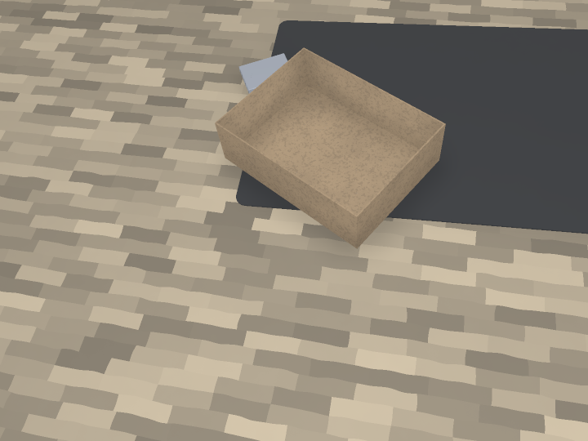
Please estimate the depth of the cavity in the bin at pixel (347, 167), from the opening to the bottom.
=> About 7 centimeters
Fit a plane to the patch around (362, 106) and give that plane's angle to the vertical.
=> About 0 degrees
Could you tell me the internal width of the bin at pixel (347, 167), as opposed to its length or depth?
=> About 17 centimeters
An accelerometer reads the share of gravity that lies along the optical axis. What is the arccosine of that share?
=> About 33 degrees
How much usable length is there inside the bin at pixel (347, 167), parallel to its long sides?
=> About 23 centimeters
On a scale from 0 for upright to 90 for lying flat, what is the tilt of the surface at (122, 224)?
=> About 90 degrees
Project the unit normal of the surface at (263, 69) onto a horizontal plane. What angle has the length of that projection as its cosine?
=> About 90 degrees
